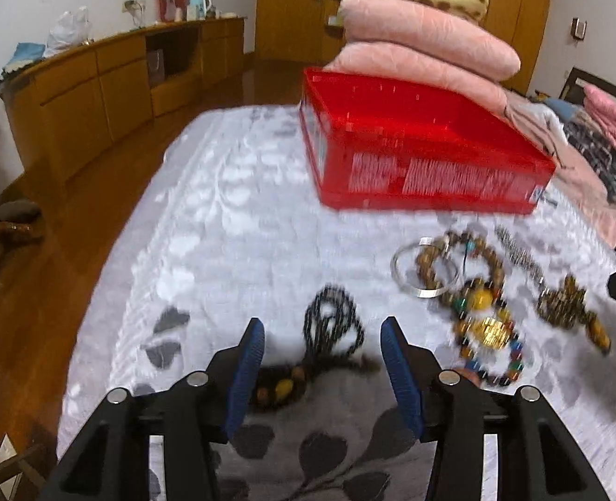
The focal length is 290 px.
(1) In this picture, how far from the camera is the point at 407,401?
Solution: 0.074 m.
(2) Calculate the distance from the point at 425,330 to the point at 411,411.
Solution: 0.087 m.
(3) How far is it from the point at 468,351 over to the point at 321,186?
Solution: 0.151 m.
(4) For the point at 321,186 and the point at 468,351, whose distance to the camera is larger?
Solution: The point at 321,186.
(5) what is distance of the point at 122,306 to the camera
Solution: 0.142 m.
